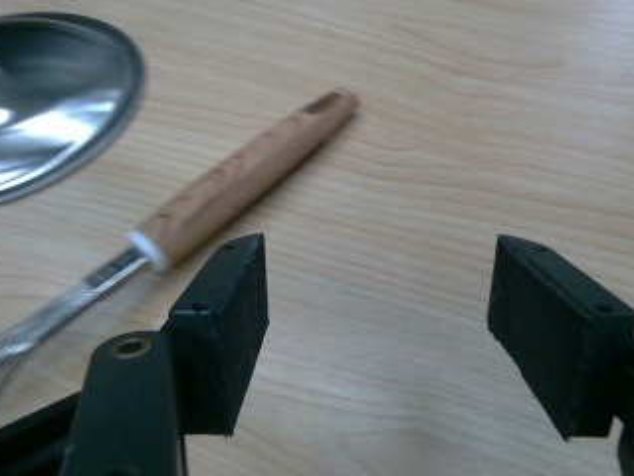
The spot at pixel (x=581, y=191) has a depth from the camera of 7.3 inches.
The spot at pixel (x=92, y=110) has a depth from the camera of 8.5 inches.
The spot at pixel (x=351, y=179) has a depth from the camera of 7.6 inches.
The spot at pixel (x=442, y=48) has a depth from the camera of 9.5 inches.
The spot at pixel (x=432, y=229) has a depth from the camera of 7.0 inches.
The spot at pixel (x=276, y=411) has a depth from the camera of 5.6 inches.
